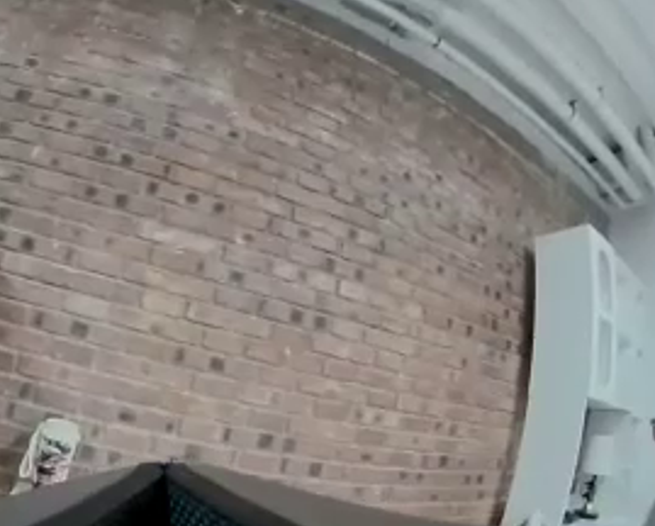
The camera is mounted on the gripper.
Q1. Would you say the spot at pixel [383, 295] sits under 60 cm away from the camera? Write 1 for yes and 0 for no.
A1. 0

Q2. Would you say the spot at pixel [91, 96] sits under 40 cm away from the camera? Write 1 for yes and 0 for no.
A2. 0

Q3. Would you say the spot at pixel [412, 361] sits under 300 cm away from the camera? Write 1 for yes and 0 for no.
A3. 1

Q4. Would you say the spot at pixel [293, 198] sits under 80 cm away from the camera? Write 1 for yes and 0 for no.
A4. 0

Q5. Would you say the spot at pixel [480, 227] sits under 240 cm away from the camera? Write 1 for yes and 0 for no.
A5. 1

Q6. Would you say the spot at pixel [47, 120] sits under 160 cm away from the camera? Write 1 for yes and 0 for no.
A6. 1

